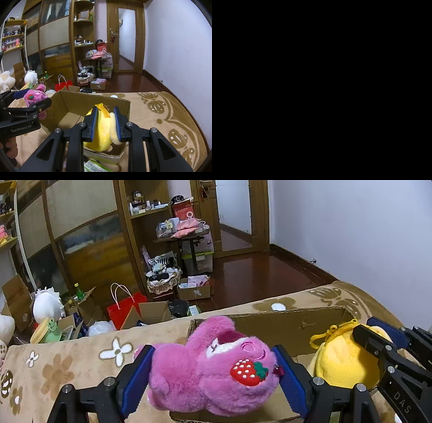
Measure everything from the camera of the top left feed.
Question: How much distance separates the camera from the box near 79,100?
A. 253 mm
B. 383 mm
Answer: A

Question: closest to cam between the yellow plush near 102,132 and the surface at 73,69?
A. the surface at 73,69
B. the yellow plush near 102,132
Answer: B

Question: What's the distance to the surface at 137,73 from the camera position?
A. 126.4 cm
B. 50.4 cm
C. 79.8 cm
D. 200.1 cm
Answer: D

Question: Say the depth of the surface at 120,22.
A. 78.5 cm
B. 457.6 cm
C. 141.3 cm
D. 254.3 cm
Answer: C

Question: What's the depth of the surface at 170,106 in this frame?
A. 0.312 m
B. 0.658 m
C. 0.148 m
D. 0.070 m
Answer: A

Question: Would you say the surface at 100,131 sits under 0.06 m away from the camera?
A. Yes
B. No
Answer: B

